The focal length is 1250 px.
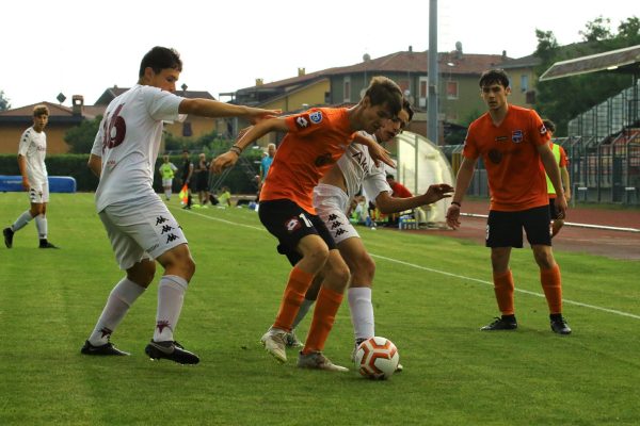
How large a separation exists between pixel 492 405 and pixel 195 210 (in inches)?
1418

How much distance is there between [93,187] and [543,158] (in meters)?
68.0

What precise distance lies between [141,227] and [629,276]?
10.6 metres

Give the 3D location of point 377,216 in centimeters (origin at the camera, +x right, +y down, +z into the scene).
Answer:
(153, 10, 3350)

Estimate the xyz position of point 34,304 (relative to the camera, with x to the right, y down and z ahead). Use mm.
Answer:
(-2752, 879, 12078)

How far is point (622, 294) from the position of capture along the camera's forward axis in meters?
14.4

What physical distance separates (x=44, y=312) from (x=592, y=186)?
39956 mm

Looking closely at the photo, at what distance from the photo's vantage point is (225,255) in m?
19.9

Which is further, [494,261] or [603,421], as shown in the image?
[494,261]

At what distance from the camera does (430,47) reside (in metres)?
37.3

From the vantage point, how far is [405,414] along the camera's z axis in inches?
262

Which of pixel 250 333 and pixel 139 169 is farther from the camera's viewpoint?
pixel 250 333

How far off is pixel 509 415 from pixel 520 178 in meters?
4.58

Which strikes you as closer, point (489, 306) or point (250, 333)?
point (250, 333)

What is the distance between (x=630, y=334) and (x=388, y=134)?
323 centimetres

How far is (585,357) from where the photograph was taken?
9109mm

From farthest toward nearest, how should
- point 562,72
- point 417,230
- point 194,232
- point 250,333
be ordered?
point 562,72 → point 417,230 → point 194,232 → point 250,333

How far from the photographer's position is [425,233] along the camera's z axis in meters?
30.4

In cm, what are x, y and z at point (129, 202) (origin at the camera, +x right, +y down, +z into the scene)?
(-122, -7, 805)

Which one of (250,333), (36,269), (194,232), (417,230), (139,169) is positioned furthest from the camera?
(417,230)

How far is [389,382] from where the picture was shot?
7.79 metres

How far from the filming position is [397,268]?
58.4 feet

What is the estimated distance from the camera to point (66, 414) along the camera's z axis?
646 cm
